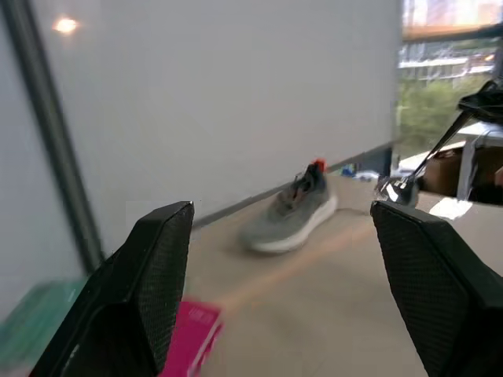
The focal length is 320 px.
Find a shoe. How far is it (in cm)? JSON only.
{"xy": [289, 214], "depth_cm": 60.4}
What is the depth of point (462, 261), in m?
0.07
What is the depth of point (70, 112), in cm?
66.3
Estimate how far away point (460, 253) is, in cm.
6.7
